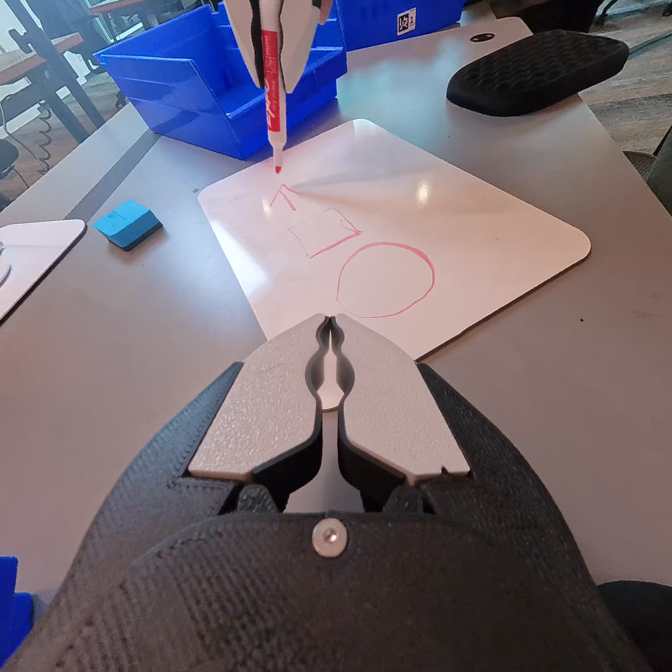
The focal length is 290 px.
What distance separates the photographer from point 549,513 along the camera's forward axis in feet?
0.190

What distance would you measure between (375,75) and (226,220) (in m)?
0.360

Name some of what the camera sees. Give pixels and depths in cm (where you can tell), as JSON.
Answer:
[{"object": "grey desk", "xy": [114, 365], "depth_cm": 22.2}, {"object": "square printed tag", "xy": [406, 22], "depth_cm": 55.0}, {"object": "coiled cable", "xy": [44, 138]}, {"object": "cable grommet", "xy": [482, 37]}]

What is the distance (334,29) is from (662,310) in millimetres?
475

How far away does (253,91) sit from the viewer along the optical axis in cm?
50.9

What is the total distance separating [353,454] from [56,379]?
27.2 centimetres

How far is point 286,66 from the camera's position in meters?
0.234

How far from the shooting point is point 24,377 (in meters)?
0.232

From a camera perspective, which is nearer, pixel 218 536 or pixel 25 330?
pixel 218 536

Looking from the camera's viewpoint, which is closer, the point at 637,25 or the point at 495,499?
the point at 495,499

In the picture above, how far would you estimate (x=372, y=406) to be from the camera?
81mm

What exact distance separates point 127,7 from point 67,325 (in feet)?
11.280

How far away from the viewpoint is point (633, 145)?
1.390 meters

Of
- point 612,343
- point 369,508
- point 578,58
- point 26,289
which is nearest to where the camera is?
point 369,508

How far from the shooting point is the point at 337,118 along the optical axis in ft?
1.284

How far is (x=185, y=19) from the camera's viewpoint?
0.468 metres

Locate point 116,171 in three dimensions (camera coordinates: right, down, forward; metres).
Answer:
(-0.328, -0.246, 0.432)

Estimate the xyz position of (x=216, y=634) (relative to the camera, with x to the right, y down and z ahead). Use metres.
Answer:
(-0.016, 0.041, 0.039)
